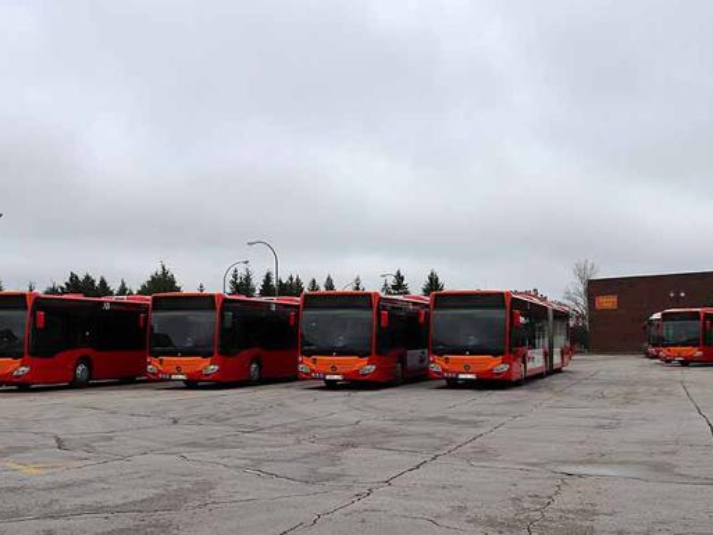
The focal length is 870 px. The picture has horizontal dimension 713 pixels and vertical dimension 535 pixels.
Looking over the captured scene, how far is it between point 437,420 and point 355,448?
14.8 feet

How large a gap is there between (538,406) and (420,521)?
13.1 meters

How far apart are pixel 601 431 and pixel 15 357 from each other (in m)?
17.8

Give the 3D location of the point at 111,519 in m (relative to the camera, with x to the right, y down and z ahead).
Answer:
(-2.12, 2.18, 7.47)

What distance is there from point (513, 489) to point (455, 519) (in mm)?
1712

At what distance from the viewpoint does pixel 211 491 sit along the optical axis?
8911mm

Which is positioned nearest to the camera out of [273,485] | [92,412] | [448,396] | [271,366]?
[273,485]

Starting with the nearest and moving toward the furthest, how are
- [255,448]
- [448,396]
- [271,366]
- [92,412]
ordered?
[255,448] → [92,412] → [448,396] → [271,366]

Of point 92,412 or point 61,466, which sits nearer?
point 61,466

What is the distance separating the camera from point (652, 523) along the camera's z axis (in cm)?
755

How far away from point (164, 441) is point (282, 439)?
183 centimetres

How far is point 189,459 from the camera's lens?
11282 millimetres

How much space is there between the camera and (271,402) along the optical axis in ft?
68.6

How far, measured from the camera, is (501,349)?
2522cm

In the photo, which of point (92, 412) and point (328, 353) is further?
point (328, 353)

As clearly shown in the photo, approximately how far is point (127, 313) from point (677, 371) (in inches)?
1016

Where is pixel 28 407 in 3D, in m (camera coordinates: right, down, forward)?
(-7.29, 3.12, 19.12)

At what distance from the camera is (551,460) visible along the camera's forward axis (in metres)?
11.4

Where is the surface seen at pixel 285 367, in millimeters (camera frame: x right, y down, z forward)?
(-2567, 3624, 31286)

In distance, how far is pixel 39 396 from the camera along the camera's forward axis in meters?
23.6

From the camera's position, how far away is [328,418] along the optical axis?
17024mm

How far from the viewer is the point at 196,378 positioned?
26.5 metres

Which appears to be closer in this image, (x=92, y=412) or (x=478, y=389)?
(x=92, y=412)
